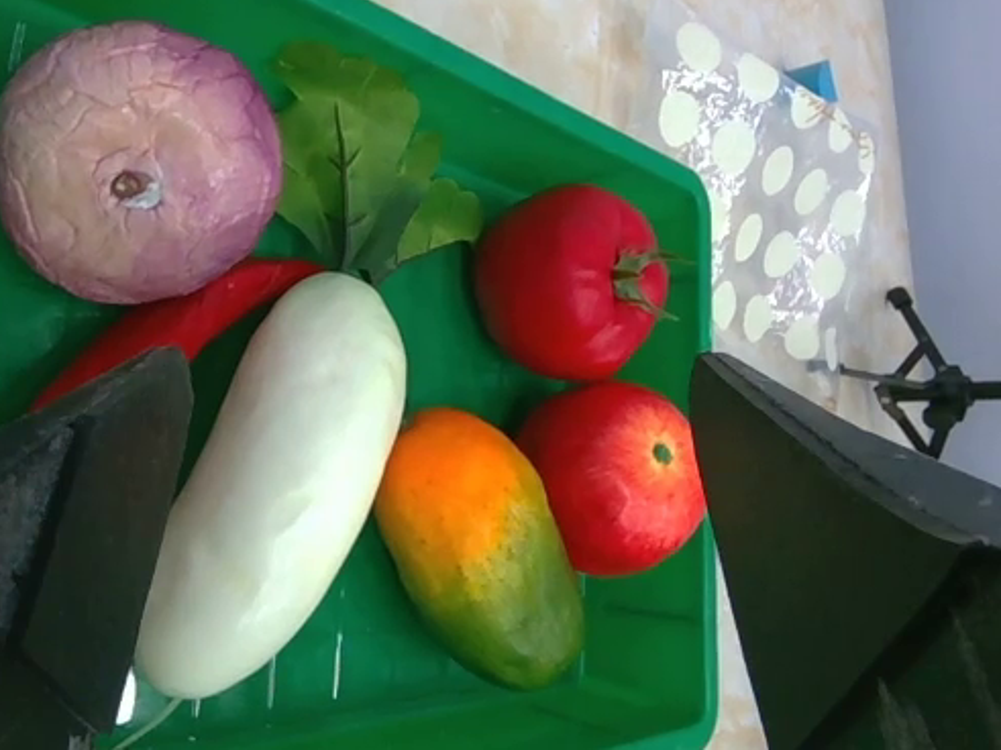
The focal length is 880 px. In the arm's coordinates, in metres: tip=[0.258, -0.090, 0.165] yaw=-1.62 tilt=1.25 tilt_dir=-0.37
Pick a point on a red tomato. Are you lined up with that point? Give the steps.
Red tomato: pixel (571, 276)
Going straight down, the gripper lands at: (75, 419)
Offset right in the picture ≈ 0.155 m
Offset up in the picture ≈ 0.059 m
Picture right, in the arm's axes = (cos(yaw), sin(yaw)) = (cos(-1.62), sin(-1.62)) = (-0.049, -0.999)
Picture up, in the arm's axes = (-sin(yaw), cos(yaw)) = (0.999, -0.049)
Move = offset right × picture right + offset up × picture up = 0.155 × (-0.049, -0.999) + 0.059 × (0.999, -0.049) = (0.051, -0.158) m
Target = tip + move = (0.258, -0.090) + (0.051, -0.158) = (0.309, -0.248) m
Length of the move = √(0.051² + (-0.158)²) = 0.166 m
Lined up (within 0.02 m)? 0.166 ≥ 0.02, so no
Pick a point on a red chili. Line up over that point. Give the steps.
Red chili: pixel (180, 320)
Going straight down, the gripper lands at: (75, 419)
Offset right in the picture ≈ 0.018 m
Offset up in the picture ≈ 0.028 m
Picture right, in the arm's axes = (cos(yaw), sin(yaw)) = (cos(-1.62), sin(-1.62)) = (-0.049, -0.999)
Picture up, in the arm's axes = (-sin(yaw), cos(yaw)) = (0.999, -0.049)
Move = offset right × picture right + offset up × picture up = 0.018 × (-0.049, -0.999) + 0.028 × (0.999, -0.049) = (0.027, -0.019) m
Target = tip + move = (0.258, -0.090) + (0.027, -0.019) = (0.285, -0.109) m
Length of the move = √(0.027² + (-0.019)²) = 0.033 m
Lined up before the move (within 0.02 m)? 0.033 ≥ 0.02, so no
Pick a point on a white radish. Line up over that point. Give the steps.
White radish: pixel (270, 510)
Going straight down, the gripper lands at: (75, 419)
Offset right in the picture ≈ 0.036 m
Offset up in the picture ≈ -0.024 m
Picture right, in the arm's axes = (cos(yaw), sin(yaw)) = (cos(-1.62), sin(-1.62)) = (-0.049, -0.999)
Picture up, in the arm's axes = (-sin(yaw), cos(yaw)) = (0.999, -0.049)
Move = offset right × picture right + offset up × picture up = 0.036 × (-0.049, -0.999) + (-0.024) × (0.999, -0.049) = (-0.026, -0.035) m
Target = tip + move = (0.258, -0.090) + (-0.026, -0.035) = (0.232, -0.125) m
Length of the move = √((-0.026)² + (-0.035)²) = 0.044 m
Lined up before the move (within 0.02 m)? 0.044 ≥ 0.02, so no
